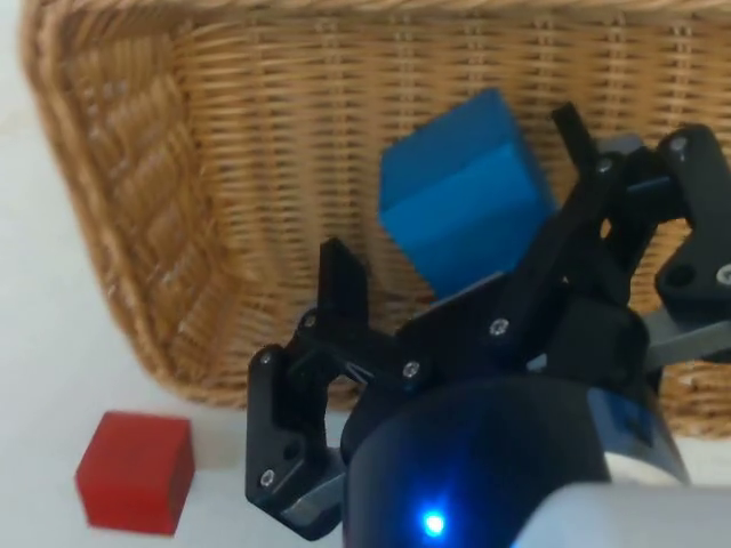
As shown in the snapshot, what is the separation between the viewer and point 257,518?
46.8cm

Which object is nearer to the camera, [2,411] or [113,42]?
[113,42]

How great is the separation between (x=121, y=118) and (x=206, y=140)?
0.044m

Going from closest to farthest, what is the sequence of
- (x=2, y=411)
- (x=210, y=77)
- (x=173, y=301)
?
(x=210, y=77), (x=173, y=301), (x=2, y=411)

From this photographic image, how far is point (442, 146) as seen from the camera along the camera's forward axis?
243mm

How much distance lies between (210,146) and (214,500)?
0.267m

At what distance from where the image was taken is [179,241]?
0.291m

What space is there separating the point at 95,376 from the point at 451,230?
0.828ft

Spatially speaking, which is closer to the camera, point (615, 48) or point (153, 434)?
point (615, 48)

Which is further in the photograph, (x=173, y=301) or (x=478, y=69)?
(x=173, y=301)

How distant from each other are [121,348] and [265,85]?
18.5cm

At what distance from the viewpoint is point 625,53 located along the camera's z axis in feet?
0.826

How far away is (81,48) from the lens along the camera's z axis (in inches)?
8.59

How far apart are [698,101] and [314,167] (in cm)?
14.9

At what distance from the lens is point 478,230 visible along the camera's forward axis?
23.5 centimetres

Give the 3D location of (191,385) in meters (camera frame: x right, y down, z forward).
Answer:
(-0.078, 0.044, 0.310)

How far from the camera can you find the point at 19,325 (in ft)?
1.235

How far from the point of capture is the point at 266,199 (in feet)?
0.981

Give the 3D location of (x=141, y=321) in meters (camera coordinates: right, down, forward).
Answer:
(-0.092, 0.014, 0.282)

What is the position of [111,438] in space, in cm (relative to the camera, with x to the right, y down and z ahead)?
(-14.5, 8.7, 39.6)

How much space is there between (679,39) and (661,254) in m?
0.093

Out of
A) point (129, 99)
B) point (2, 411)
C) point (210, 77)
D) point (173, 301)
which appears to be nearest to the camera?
point (129, 99)

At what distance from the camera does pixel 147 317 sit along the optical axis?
285 millimetres
